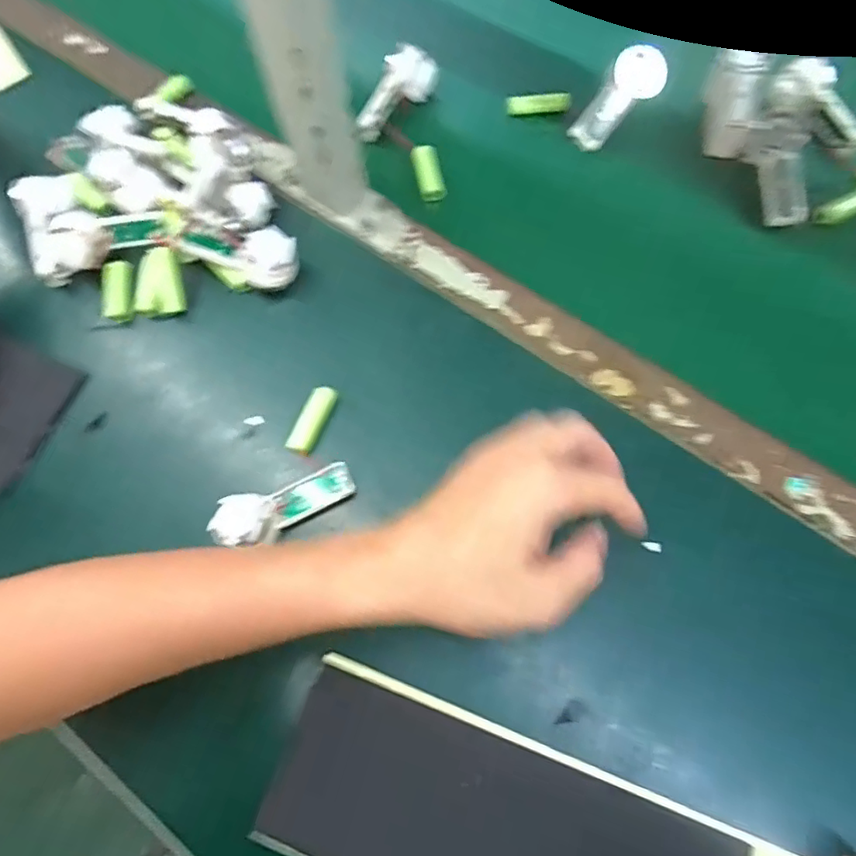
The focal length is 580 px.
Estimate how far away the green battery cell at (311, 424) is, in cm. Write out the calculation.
Edges: (329, 386), (296, 452)
Physical size ≈ 5.3 cm
Size in the image = √((329 − 296)² + (452 − 386)²) = 74 px
Depth = focal length × physical size / size in the image = 580 × 5.3 / 74 = 41.5 cm
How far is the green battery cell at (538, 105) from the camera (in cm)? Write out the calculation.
Edges: (505, 107), (571, 102)
Physical size ≈ 5.9 cm
Size in the image = √((571 − 505)² + (107 − 102)²) = 66 px
Depth = focal length × physical size / size in the image = 580 × 5.9 / 66 = 51.8 cm
